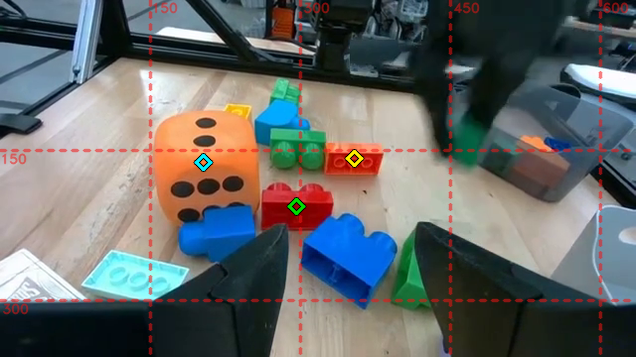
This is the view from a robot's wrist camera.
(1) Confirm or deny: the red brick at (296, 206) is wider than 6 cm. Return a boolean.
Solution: False
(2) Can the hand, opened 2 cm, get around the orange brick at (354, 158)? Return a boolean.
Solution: False
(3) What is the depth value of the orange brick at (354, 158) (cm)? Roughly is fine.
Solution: 36 cm
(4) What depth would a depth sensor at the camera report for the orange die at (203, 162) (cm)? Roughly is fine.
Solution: 24 cm
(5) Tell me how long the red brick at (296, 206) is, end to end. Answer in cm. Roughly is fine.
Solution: 6 cm
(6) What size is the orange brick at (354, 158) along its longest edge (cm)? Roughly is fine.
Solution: 7 cm
